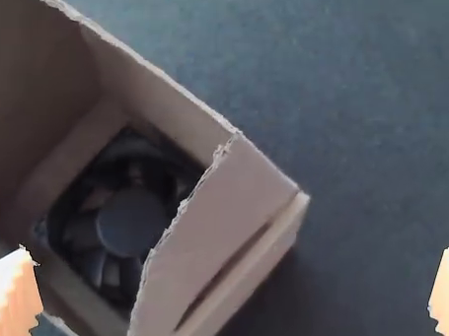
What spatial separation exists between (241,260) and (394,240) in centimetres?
13.9

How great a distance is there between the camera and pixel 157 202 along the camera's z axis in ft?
1.084

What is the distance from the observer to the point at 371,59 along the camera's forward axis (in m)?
0.394

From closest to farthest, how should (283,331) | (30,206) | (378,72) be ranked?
(283,331) → (30,206) → (378,72)

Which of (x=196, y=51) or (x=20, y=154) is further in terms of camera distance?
(x=196, y=51)

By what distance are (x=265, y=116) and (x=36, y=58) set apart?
165mm

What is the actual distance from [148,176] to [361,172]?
0.140 meters

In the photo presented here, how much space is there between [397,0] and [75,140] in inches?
11.17

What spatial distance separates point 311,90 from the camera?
383 millimetres

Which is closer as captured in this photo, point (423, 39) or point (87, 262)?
point (87, 262)

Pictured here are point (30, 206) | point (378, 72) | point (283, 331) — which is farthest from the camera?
point (378, 72)

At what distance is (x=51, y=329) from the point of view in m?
0.318

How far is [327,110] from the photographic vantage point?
0.376m

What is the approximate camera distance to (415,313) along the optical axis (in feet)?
1.036

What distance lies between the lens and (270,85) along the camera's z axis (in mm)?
385

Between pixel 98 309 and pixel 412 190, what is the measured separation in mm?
220

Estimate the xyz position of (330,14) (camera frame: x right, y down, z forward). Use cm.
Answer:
(8.4, -12.3, 41.2)

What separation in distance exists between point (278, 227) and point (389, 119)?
0.166 meters

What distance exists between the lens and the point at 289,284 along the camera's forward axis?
0.328m

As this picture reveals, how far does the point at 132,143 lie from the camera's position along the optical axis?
0.343 meters

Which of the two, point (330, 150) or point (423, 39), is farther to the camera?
point (423, 39)

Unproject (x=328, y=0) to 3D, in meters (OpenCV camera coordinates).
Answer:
(0.084, -0.138, 0.419)

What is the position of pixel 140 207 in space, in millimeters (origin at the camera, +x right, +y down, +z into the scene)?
(-51, 24, 329)
